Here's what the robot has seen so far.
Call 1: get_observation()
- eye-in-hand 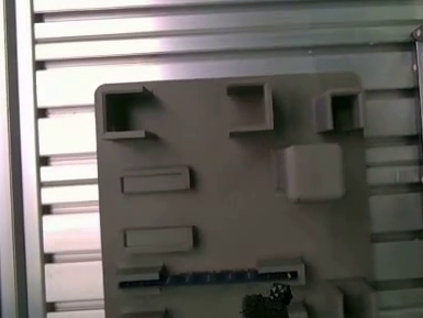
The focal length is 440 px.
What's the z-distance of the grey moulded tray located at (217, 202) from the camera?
35.4 centimeters.

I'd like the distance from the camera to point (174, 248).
34.4 centimeters.

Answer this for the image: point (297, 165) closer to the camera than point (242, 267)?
Yes.

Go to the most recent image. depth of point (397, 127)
35.5 centimeters.

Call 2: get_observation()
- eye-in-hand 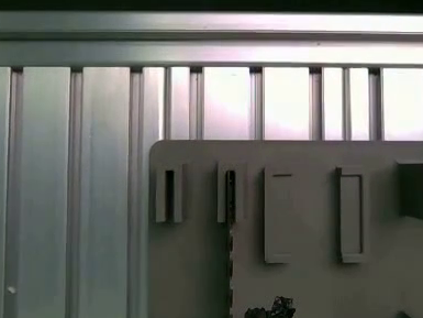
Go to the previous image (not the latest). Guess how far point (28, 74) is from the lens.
36.7 centimeters.

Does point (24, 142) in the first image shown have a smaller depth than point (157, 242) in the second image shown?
No.

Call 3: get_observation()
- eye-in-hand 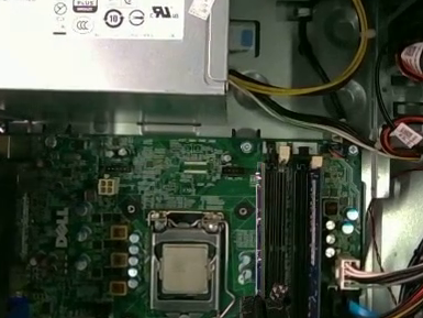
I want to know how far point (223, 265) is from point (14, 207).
14.5 centimeters.

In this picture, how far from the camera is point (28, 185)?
30.0 centimeters.

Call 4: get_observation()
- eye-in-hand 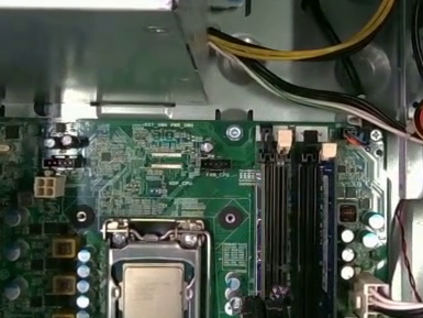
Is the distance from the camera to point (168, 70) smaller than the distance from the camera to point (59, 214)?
Yes.

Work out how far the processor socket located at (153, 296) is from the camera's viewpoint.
21.8 centimeters.

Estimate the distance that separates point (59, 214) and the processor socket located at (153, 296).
6.3 centimeters.

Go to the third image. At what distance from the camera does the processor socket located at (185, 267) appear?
29.0 centimeters.

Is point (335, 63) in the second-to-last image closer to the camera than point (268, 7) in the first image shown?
Yes.

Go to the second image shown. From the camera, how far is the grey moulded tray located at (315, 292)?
27.5 centimeters.

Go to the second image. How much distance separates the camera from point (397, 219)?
27.3 centimeters.

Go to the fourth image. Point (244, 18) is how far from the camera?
23.3 centimeters.

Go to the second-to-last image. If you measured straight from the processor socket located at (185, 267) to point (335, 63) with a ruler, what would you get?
17.4 centimeters.

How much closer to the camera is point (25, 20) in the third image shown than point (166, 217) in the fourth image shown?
6.8 centimeters.

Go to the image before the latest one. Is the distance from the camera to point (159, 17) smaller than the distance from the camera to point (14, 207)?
Yes.

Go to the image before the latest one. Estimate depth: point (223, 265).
29.0 centimeters.

